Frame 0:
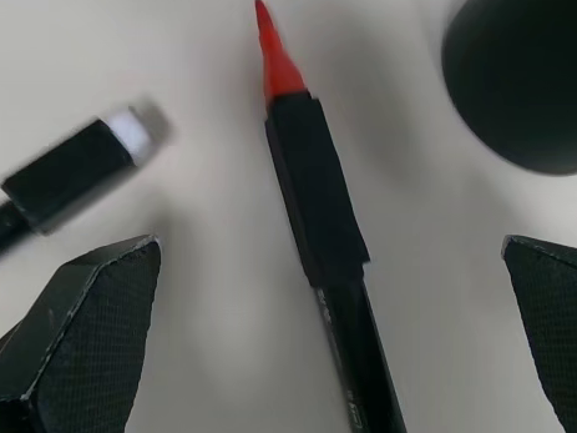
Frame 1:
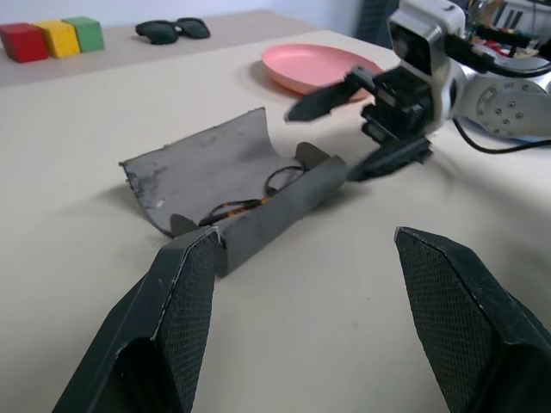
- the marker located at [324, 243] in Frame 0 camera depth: 11.0 cm
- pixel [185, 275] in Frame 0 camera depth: 11.1 cm
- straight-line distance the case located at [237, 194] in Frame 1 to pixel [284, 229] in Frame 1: 5.4 cm
